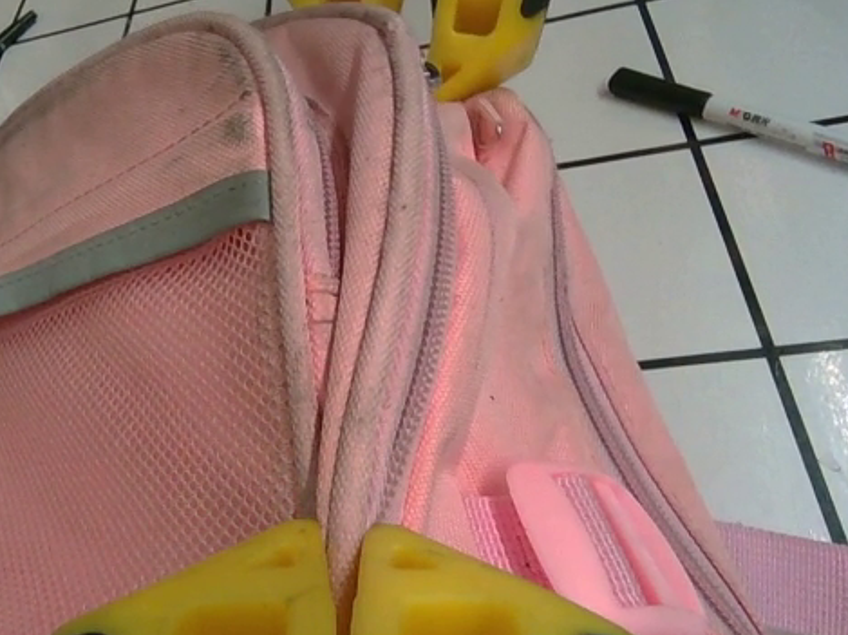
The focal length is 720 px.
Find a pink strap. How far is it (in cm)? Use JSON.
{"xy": [825, 590], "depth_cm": 20.0}
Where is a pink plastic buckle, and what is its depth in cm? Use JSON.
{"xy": [604, 554], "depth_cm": 11.3}
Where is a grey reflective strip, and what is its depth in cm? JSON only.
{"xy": [235, 201], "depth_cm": 12.2}
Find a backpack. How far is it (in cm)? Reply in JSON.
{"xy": [243, 286], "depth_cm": 11.8}
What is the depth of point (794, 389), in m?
0.234
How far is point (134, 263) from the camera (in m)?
0.139
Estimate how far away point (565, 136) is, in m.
0.320
